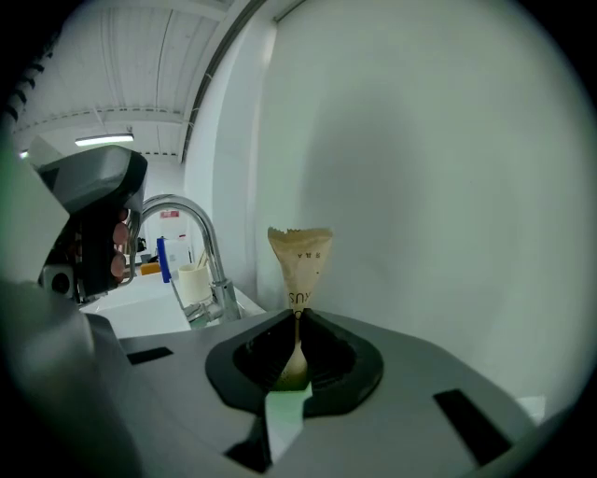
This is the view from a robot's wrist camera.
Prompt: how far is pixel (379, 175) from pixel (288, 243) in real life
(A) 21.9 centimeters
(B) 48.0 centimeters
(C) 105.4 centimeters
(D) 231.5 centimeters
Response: (A)

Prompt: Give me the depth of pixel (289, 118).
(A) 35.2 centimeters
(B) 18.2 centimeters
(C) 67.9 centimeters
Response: (A)

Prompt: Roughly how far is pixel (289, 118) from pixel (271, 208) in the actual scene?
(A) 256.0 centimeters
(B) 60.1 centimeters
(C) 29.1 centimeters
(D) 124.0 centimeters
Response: (C)

